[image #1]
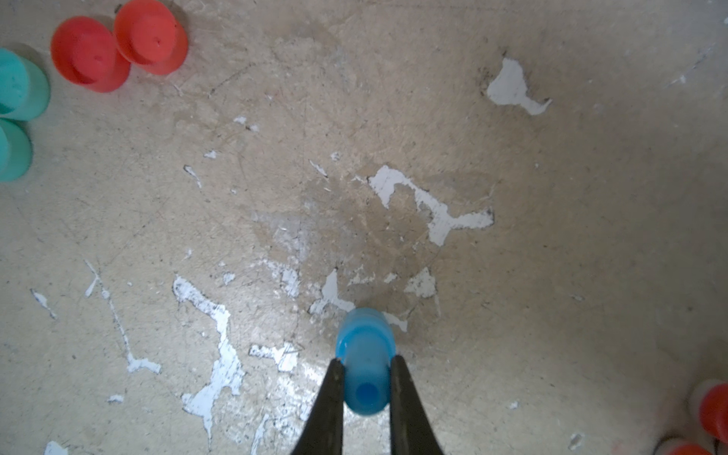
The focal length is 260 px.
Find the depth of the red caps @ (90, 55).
Approximately 112 mm.
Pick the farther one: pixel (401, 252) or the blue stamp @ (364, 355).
Pixel (401, 252).
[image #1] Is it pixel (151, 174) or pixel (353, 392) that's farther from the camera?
Pixel (151, 174).
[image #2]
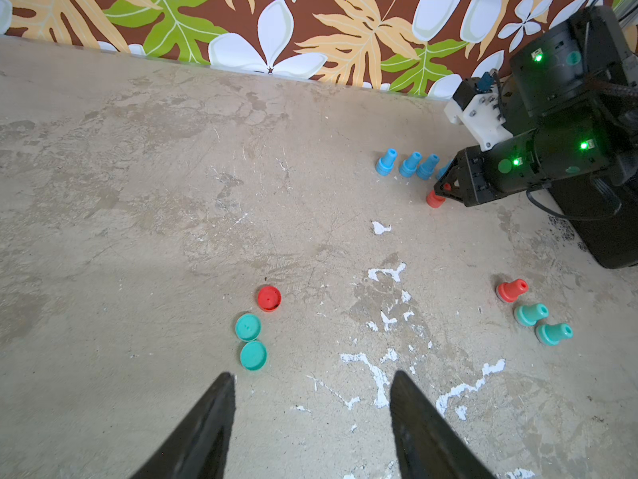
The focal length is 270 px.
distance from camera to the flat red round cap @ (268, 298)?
Approximately 299 mm.
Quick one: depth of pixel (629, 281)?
Approximately 484 mm.
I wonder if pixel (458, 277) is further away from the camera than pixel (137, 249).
Yes.
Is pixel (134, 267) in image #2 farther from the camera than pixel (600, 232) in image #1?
Yes.
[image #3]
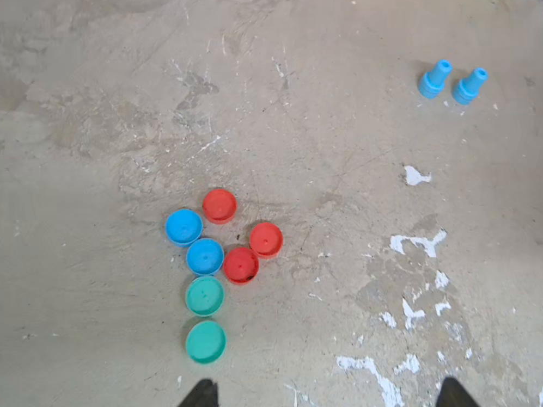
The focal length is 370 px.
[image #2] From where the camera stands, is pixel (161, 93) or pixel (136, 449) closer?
Pixel (136, 449).
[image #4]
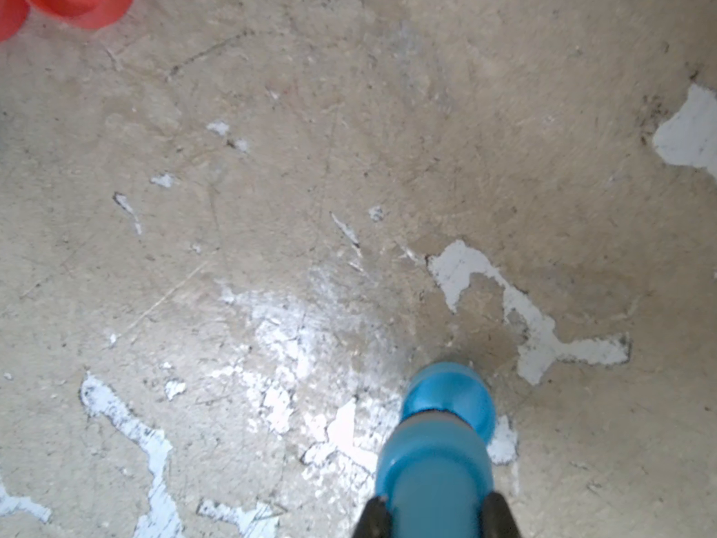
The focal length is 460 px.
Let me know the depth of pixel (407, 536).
Approximately 81 mm.
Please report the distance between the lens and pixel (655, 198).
Approximately 117 mm.
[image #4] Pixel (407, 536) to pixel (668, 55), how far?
Approximately 125 mm.
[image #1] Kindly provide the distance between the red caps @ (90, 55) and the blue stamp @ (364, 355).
Approximately 166 mm.
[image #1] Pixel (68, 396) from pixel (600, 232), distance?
Approximately 268 mm.
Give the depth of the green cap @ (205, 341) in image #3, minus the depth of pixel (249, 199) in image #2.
-98 mm.
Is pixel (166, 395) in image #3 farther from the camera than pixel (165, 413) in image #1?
Yes.
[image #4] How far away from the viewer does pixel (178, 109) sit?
Approximately 129 mm.
